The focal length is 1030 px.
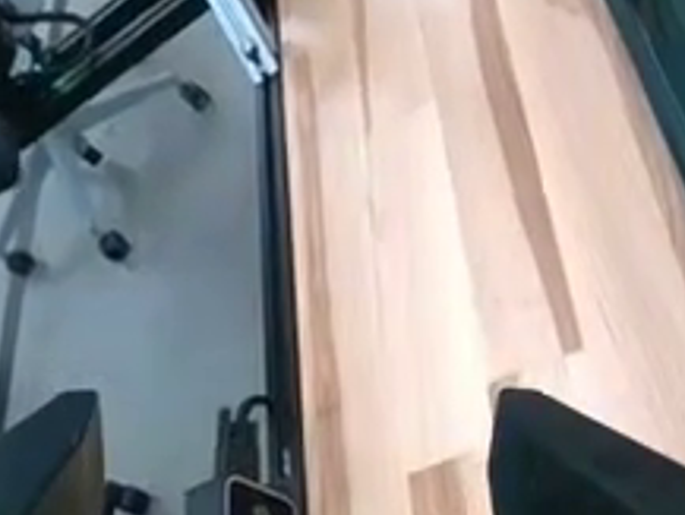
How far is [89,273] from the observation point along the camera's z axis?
8.392 feet

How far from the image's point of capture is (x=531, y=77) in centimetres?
54.3

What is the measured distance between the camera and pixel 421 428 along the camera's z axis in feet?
1.571

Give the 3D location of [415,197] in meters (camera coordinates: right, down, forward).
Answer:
(0.037, -0.032, 0.557)

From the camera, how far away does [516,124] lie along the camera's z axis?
1.751 feet

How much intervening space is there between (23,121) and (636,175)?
2.122ft

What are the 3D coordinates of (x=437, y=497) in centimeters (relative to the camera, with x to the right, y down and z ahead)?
(4.0, 10.5, 45.5)

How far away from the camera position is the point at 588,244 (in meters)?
0.468

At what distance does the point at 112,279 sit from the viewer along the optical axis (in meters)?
2.479

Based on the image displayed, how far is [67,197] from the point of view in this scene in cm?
282.6

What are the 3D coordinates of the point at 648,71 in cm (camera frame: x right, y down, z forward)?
(13.0, -8.1, 46.6)

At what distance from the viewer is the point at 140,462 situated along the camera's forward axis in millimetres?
2043

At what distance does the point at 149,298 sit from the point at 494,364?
193.8cm

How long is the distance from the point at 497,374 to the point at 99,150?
252.1 cm

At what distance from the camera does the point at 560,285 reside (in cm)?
46.8
